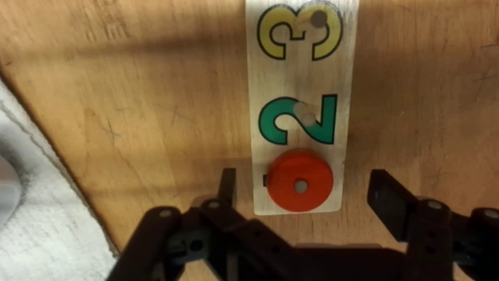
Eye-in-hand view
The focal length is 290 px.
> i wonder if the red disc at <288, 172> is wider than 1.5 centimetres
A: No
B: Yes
B: Yes
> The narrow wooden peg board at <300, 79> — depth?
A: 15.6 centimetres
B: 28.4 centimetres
A: 15.6 centimetres
